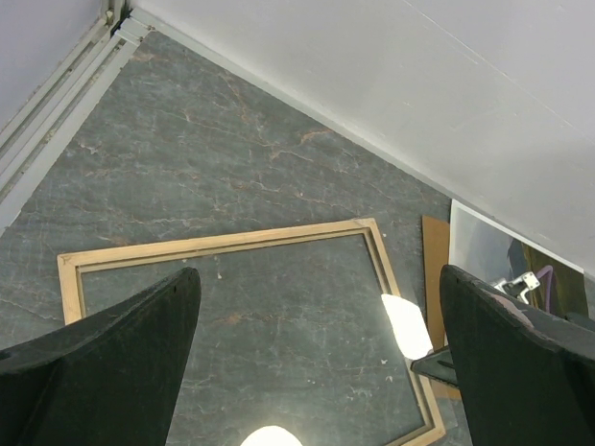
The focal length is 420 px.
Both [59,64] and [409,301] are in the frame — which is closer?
[59,64]

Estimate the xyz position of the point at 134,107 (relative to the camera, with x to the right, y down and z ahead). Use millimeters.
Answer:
(-220, -157, 577)

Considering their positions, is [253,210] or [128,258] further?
[253,210]

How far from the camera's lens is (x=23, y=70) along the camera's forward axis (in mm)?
502

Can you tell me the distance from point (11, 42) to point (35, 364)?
513mm

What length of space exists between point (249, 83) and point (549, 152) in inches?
20.44

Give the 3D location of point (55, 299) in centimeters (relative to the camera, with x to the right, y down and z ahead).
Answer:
(-25.7, 8.2, 45.5)

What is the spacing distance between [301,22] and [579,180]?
0.556m

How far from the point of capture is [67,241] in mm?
481

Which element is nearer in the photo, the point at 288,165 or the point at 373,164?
the point at 288,165

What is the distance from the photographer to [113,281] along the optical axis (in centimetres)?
48.5

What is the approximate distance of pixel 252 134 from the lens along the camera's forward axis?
0.645 m

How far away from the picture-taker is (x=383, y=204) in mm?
709

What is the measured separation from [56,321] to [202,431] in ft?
0.641

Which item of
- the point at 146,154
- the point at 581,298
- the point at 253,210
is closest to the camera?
the point at 146,154

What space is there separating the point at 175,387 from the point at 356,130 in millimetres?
665

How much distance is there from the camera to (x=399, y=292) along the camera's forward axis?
2.147 feet

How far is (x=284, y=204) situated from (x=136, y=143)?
0.217 metres

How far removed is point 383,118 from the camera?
28.07 inches

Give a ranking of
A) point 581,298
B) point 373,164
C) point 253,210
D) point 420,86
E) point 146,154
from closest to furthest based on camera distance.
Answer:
point 146,154 < point 253,210 < point 420,86 < point 373,164 < point 581,298

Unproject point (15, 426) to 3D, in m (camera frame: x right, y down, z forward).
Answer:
(-0.041, 0.030, 0.063)

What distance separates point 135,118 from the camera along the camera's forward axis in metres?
0.572

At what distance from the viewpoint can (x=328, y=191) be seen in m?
0.668
